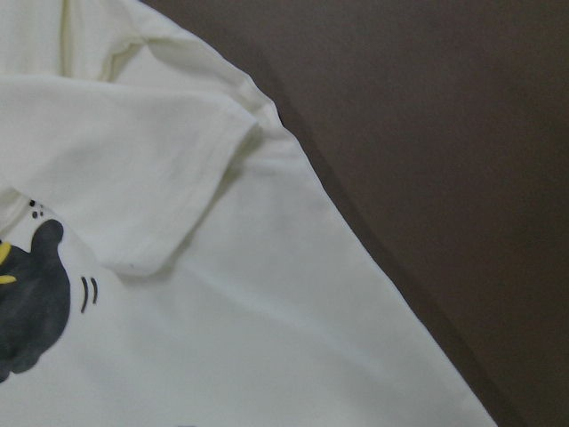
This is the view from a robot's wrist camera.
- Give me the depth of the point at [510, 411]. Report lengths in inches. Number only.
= 7.2
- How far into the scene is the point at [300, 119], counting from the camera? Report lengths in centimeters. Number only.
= 21.7
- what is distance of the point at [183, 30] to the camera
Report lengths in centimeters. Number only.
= 23.6
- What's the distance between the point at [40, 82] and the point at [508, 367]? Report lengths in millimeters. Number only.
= 311
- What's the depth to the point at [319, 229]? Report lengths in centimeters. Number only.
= 21.1
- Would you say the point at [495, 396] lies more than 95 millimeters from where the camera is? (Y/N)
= Y
